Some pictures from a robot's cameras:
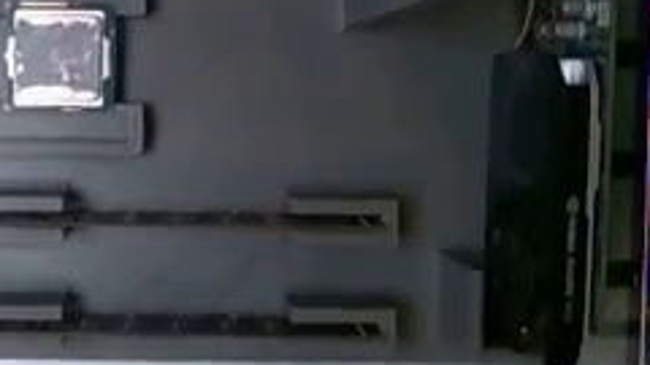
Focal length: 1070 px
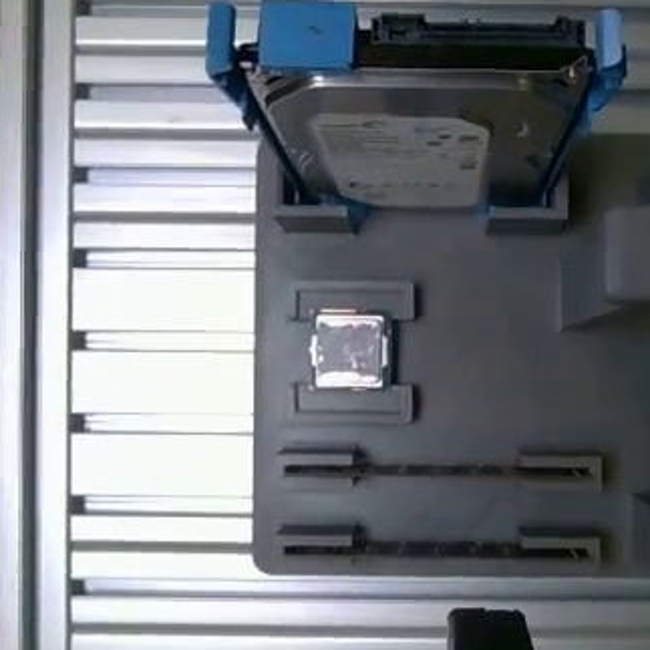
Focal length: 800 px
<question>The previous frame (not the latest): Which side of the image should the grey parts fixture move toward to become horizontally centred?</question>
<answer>Right.</answer>
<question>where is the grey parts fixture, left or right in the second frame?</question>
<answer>Right.</answer>
